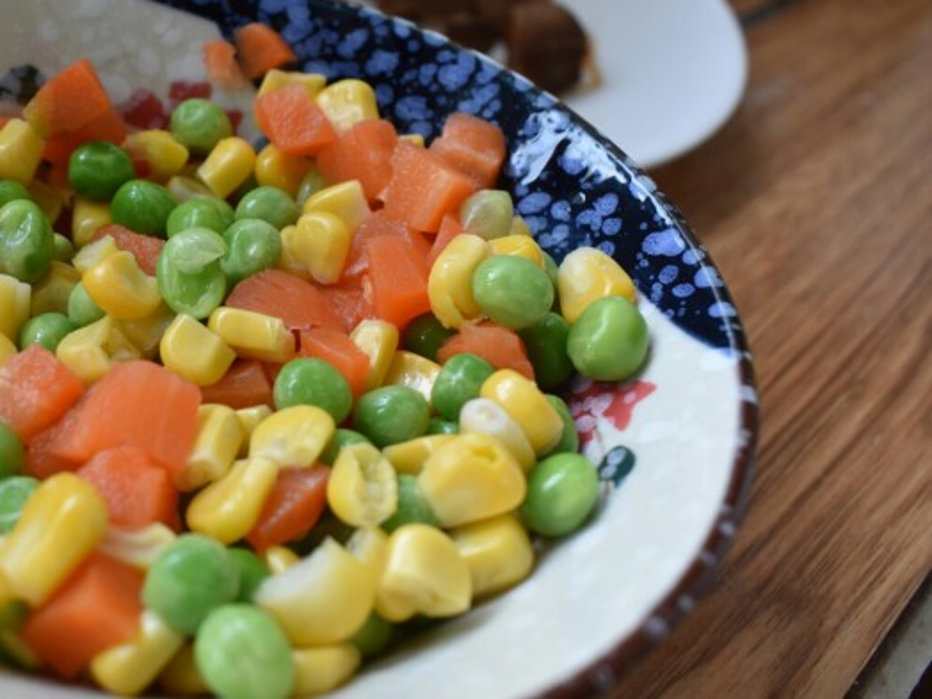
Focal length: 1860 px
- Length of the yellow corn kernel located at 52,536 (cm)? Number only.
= 1.1
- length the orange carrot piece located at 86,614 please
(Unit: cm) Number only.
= 1.1
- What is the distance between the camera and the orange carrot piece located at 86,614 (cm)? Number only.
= 15.1
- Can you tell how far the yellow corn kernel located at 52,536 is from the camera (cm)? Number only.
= 15.2
